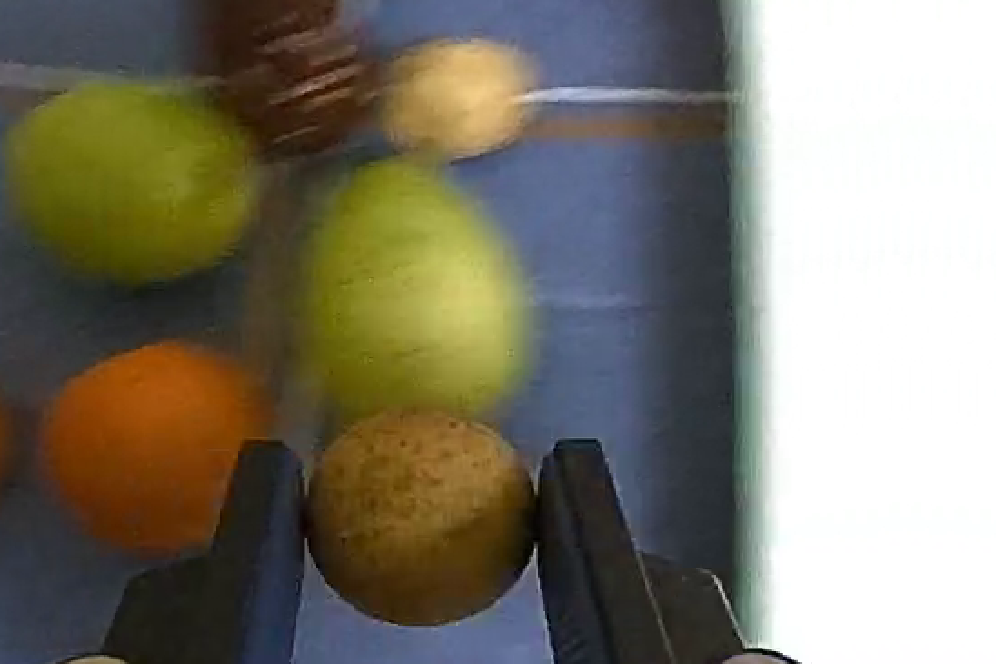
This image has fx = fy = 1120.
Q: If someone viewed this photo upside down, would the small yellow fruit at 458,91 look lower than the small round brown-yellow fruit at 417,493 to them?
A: yes
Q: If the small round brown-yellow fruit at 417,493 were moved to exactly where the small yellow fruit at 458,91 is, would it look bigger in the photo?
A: no
